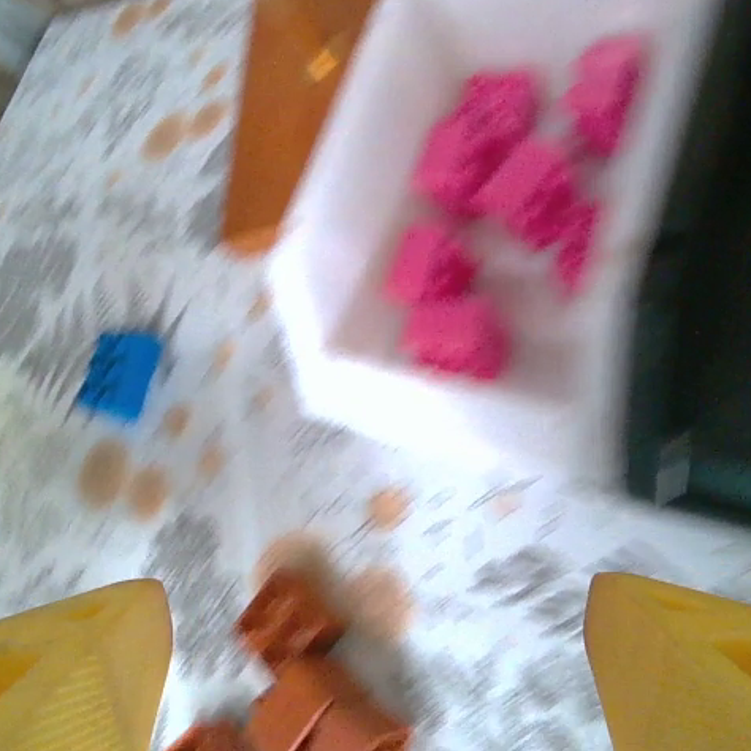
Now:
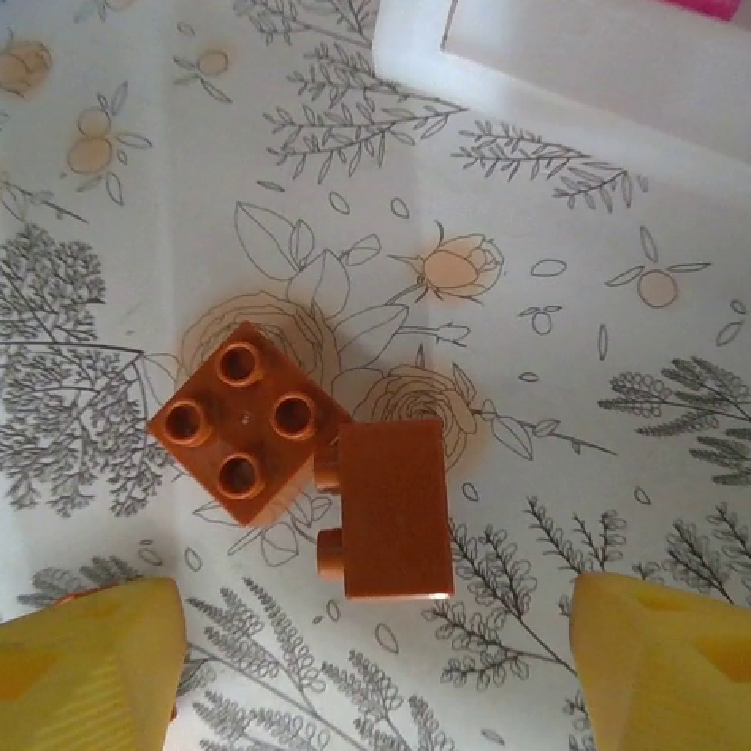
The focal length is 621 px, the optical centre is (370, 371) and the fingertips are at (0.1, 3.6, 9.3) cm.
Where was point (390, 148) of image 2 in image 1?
[347, 438]
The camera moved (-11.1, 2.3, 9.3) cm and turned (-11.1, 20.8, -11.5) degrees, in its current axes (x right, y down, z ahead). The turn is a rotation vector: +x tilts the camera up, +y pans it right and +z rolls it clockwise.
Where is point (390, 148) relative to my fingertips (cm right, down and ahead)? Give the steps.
Match in image 1: (347, 438)
Lens distortion: small
Corrected for the turn = (347, 438) rotated by (11.1, -20.8, 11.5) degrees = (107, 287)
Parallax in x = 107 − 390 = -283 px
Pixels from centre = 107 − 370 = -263 px
Depth = (focal length × move right − pixels from centre × move ahead) ÷ parallax = (621 × (-11.1) − (-263) × 9.3) ÷ (-283) = (-6893.1 − (-2445.9)) ÷ (-283) = -4447.2 ÷ (-283) = 15.7 cm
Right of the camera = (x − centre x) × depth ÷ focal length = (390 − 370) × 15.7 ÷ 621 = 0.5 cm
Down from the camera = (y − centre y) × depth ÷ focal length = (148 − 371) × 15.7 ÷ 621 = -5.6 cm
From the fingertips = (right, down, depth) − fingertips = (0.5, -5.6, 15.7) − (0.1, 3.6, 9.3) = (0.4, -9.2, 6.4) cm
Would the fingertips close on that exact spot? no
